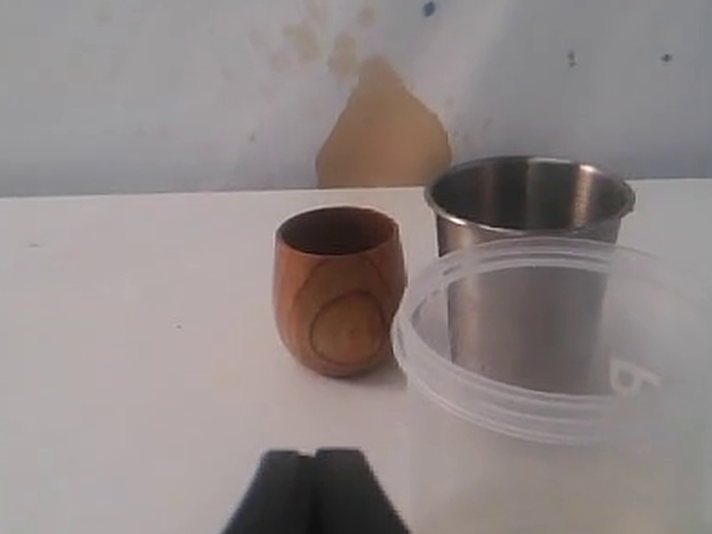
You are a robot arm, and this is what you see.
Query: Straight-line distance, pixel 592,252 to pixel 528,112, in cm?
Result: It's about 44.8 centimetres.
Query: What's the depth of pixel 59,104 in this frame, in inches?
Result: Roughly 28.6 inches from the viewpoint.
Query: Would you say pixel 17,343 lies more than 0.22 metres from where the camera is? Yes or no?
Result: yes
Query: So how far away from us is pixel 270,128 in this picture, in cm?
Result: I'd estimate 74.1 centimetres.
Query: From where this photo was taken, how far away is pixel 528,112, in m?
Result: About 0.742 metres.
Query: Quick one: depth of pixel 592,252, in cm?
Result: It's roughly 31.5 centimetres from the lens.
